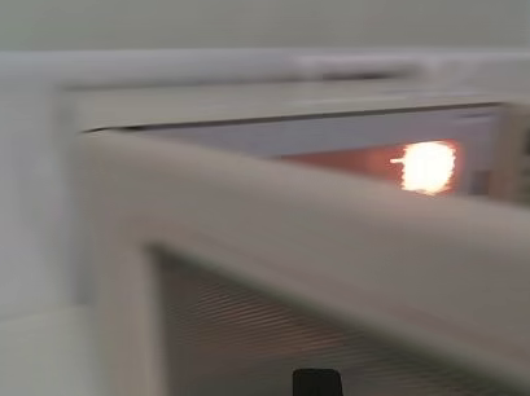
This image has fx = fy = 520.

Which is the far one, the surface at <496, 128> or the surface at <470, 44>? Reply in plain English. That would be the surface at <470, 44>.
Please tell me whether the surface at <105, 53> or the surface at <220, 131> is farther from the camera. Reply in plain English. I'd go with the surface at <105, 53>.
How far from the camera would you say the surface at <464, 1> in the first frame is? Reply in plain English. 93 cm, roughly.
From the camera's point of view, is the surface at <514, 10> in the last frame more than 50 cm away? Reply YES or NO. YES
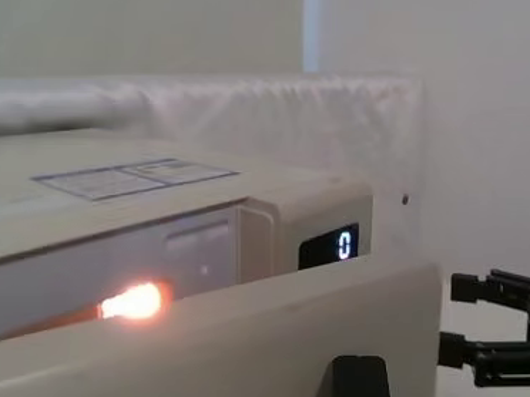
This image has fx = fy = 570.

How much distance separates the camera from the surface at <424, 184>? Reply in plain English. Estimated at 97 cm.
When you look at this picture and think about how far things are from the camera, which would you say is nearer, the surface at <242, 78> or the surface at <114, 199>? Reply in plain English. The surface at <114, 199>, it seems.
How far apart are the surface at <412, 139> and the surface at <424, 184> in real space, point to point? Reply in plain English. The distance is about 8 cm.
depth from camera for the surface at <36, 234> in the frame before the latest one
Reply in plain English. Around 58 cm.
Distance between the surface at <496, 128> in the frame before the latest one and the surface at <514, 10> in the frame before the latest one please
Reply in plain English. It comes to 71 cm.
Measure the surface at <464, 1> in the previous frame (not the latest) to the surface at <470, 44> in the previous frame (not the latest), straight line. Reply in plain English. approx 8 cm
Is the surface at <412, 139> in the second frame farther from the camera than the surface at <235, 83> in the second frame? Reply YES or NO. YES
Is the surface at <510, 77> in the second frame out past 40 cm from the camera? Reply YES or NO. YES
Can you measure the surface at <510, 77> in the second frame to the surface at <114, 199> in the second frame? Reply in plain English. My estimate is 76 cm.
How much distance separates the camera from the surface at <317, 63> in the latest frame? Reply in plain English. I'd estimate 103 cm.
